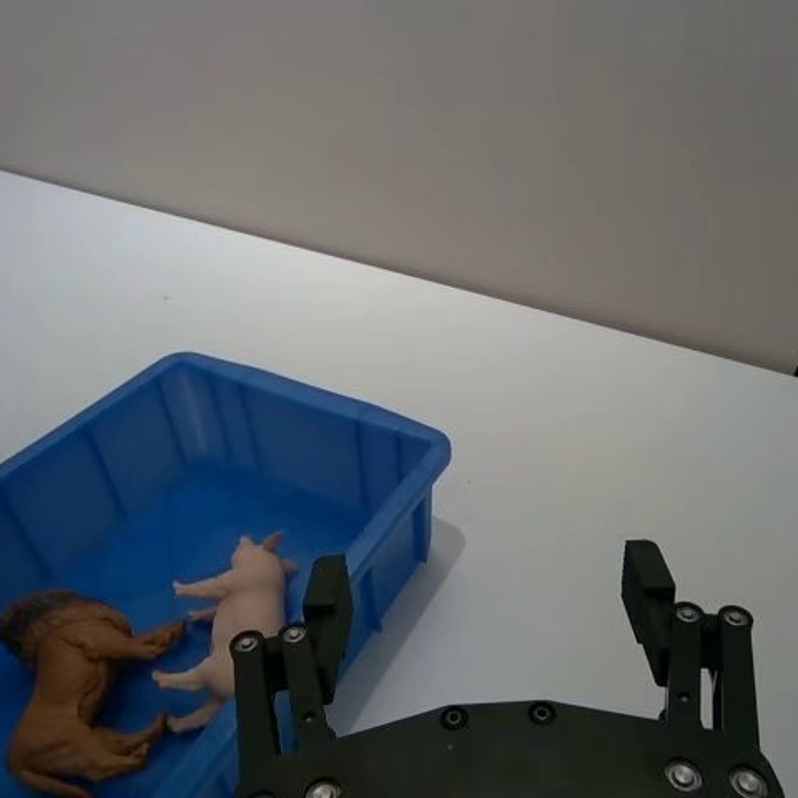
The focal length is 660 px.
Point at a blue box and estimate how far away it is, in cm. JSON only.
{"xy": [135, 497], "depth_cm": 36.2}
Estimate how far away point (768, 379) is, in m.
0.489
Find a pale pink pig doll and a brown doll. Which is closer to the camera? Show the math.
Pale pink pig doll: at (250, 591), depth ≈ 29.7 cm
Brown doll: at (65, 635), depth ≈ 26.3 cm
Depths: 26.3 < 29.7
Closer: brown doll
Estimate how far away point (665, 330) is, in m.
0.533
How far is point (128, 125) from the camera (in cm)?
66.1
